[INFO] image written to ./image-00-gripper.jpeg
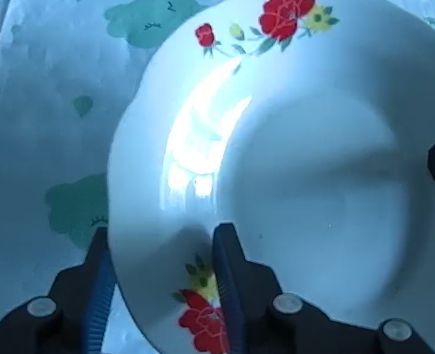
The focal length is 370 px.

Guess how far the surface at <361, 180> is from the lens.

0.152 meters.

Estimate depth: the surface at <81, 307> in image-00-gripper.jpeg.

0.078 meters.

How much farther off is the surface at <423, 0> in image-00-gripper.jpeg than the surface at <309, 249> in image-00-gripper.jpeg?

0.093 meters.

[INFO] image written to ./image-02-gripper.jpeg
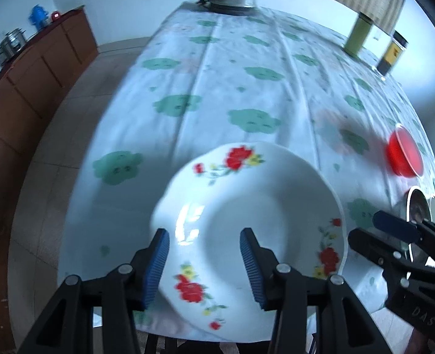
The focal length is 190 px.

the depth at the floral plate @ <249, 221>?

0.176 meters.

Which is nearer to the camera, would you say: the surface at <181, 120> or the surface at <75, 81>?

The surface at <181, 120>.

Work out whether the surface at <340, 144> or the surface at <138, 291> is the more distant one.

The surface at <340, 144>.

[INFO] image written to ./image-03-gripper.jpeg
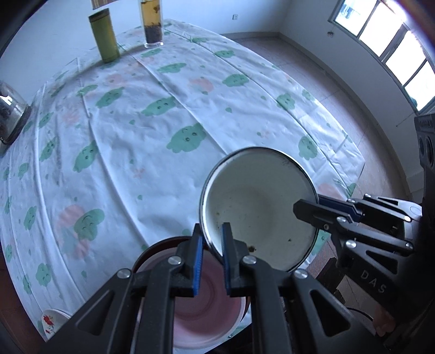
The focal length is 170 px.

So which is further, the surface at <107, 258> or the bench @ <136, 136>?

The bench @ <136, 136>.

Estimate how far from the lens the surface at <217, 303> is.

0.164 meters.

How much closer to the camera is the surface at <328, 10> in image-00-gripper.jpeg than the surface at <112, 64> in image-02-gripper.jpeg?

1.376 meters.

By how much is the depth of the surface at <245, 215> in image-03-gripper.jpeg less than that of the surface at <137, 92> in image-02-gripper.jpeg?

0.090 meters.

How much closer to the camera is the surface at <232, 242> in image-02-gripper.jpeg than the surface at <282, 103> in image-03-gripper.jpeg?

0.138 meters.

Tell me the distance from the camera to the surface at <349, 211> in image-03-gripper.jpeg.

0.104 meters.

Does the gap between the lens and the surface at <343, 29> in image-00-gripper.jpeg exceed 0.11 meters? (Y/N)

Y.

